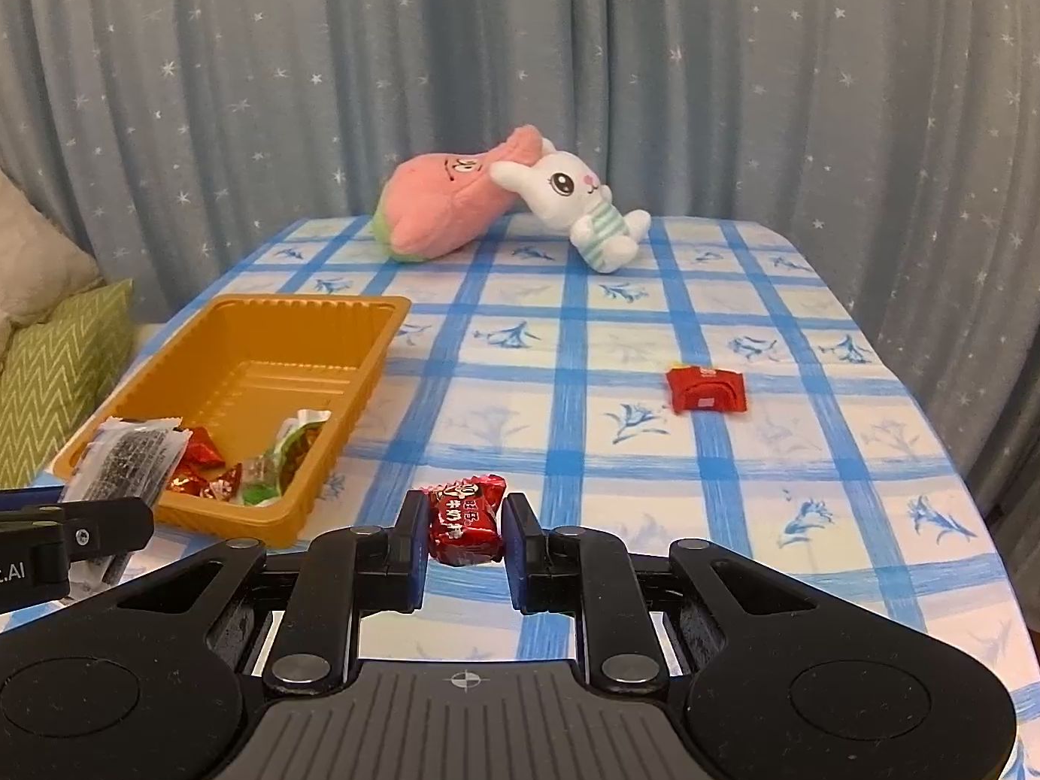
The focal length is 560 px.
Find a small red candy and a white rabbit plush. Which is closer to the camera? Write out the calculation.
Small red candy: at (201, 453), depth ≈ 40.4 cm
White rabbit plush: at (560, 189), depth ≈ 59.6 cm
Comparison: 40.4 < 59.6
Closer: small red candy
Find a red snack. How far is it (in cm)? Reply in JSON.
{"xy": [698, 389], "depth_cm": 42.4}
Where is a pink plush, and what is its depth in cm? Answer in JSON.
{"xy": [438, 202], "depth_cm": 64.2}
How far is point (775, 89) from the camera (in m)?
0.709
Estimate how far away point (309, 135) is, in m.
0.879
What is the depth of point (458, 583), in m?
0.321
